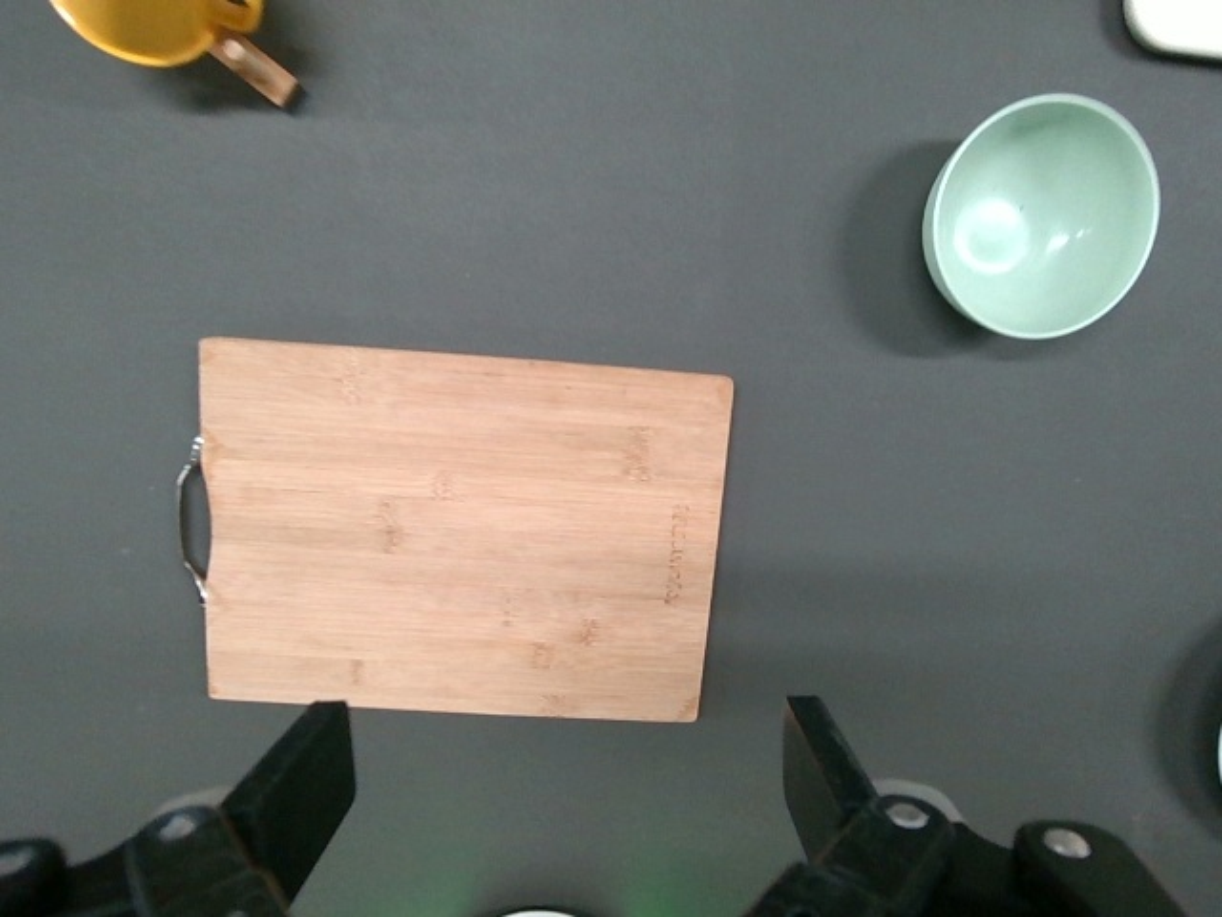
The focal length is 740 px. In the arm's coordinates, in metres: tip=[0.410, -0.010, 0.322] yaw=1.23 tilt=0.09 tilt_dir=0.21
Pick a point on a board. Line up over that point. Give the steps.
Board: pixel (451, 533)
Going straight down, the gripper lands at: (578, 484)
Gap right in the picture ~ -0.084 m
Gap up in the picture ~ -0.031 m
Picture right, in the arm's axes = (cos(yaw), sin(yaw)) = (cos(1.23), sin(1.23)) = (0.334, 0.942)
Picture up, in the arm's axes = (-sin(yaw), cos(yaw)) = (-0.942, 0.334)
Move = gap right * picture right + gap up * picture up = -0.084 * (0.334, 0.942) + (-0.031) * (-0.942, 0.334) = (0.001, -0.089) m
Goal = tip + move = (0.410, -0.010) + (0.001, -0.089) = (0.411, -0.099) m
Length of the move = sqrt(0.001**2 + (-0.089)**2) = 0.089 m
Lined up before the move (within 0.02 m)? 0.089 >= 0.02, so no
